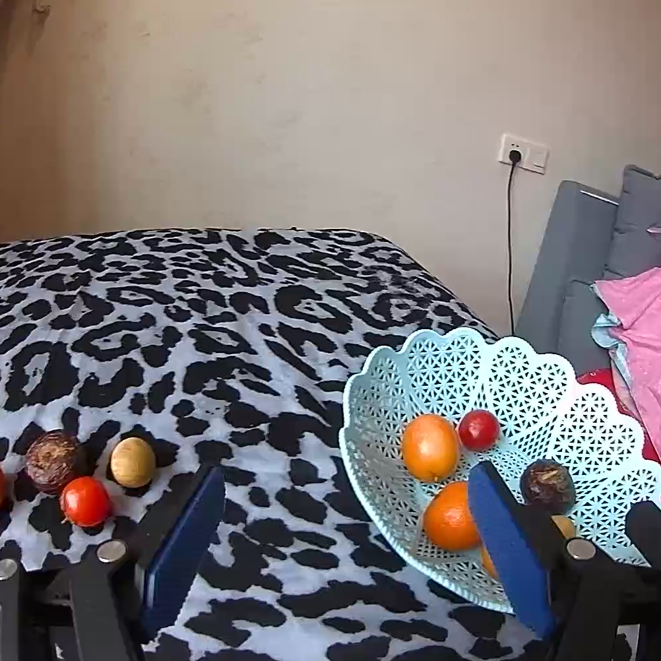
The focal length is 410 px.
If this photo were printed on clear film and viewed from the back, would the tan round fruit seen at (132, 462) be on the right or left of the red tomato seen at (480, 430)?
right
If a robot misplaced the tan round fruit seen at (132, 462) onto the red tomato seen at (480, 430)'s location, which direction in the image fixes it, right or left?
left
